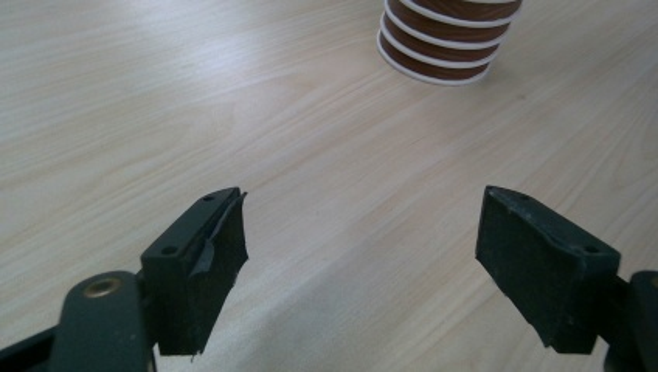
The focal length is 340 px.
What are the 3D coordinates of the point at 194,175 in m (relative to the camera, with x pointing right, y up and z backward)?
(-0.070, 0.005, -0.175)

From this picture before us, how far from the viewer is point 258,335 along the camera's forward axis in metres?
0.134

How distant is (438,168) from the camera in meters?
0.191

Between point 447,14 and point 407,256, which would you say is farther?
point 447,14

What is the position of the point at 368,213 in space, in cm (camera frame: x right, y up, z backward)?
(2.0, -1.4, -17.1)

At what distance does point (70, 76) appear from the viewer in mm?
210

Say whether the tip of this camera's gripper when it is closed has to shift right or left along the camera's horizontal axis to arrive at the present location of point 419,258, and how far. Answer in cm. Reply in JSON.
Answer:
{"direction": "right", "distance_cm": 3.3}

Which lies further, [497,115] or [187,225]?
[497,115]

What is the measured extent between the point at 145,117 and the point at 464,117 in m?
0.197

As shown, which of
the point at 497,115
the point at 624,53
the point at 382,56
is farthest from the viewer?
the point at 624,53

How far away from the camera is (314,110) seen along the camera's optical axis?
0.689 ft

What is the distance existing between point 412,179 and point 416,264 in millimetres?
50

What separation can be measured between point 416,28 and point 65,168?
0.215m

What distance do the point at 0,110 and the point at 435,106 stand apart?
0.258m

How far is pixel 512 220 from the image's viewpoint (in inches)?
3.29

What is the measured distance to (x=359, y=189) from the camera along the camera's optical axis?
0.178 m

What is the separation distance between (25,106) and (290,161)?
0.158 m

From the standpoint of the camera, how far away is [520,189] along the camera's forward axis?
187 millimetres

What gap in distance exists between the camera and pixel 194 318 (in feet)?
0.224

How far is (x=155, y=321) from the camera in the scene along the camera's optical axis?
0.068 metres

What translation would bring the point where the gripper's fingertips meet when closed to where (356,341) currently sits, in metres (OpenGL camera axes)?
(0.001, -0.055, -0.022)

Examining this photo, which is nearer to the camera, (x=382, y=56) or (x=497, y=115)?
(x=497, y=115)

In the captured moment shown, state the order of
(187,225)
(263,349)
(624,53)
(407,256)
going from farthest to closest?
(624,53) → (407,256) → (263,349) → (187,225)

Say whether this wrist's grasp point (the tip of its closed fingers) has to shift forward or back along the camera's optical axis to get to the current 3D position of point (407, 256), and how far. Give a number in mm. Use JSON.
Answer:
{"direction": "forward", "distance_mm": 45}

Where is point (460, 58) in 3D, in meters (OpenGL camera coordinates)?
(0.085, 0.084, -0.218)

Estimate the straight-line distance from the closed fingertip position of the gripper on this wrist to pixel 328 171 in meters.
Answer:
0.072

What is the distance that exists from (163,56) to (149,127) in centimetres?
6.7
